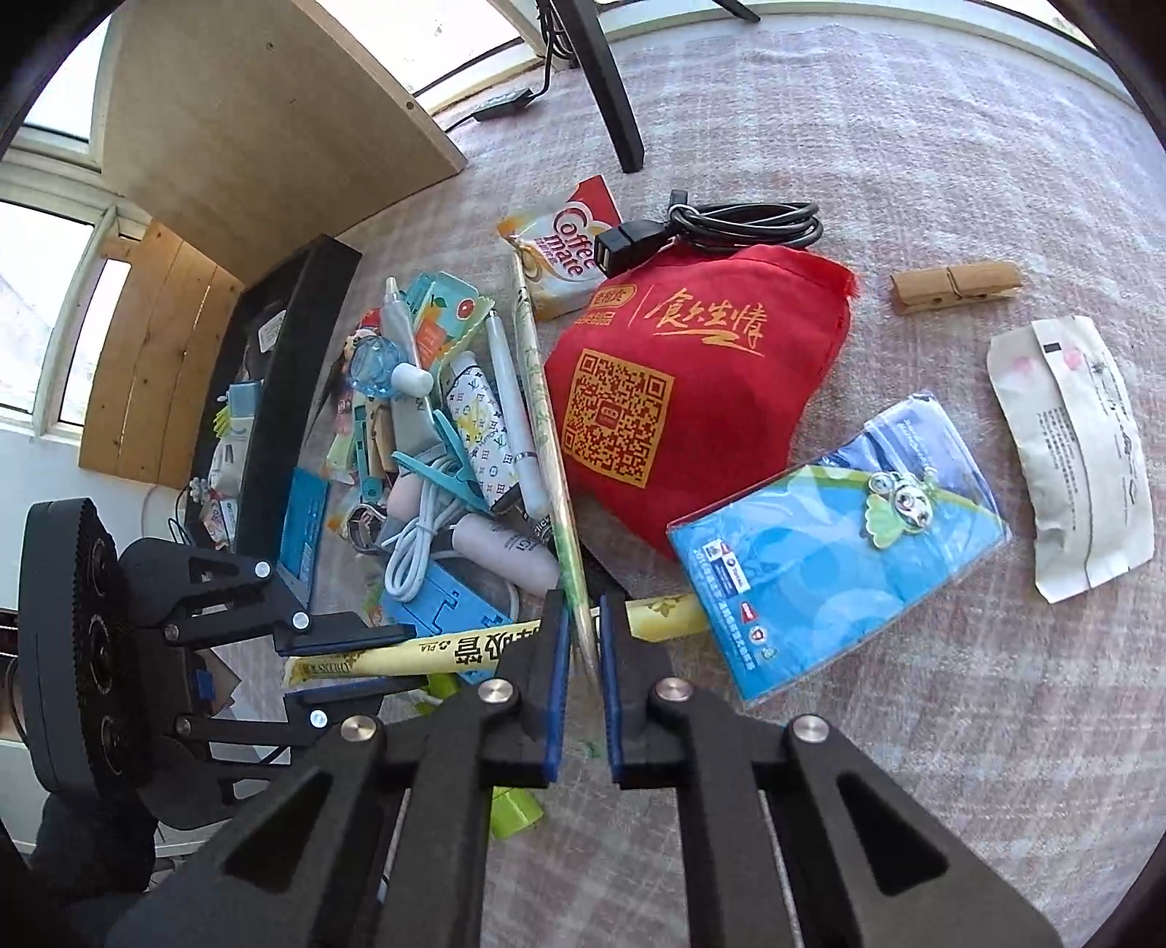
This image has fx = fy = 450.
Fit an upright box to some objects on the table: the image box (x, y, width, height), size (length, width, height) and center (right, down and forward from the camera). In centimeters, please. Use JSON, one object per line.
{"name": "red fabric bag", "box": [546, 245, 310, 311], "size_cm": [10.5, 8.5, 4.5], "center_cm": [3.6, -3.3, 14.8]}

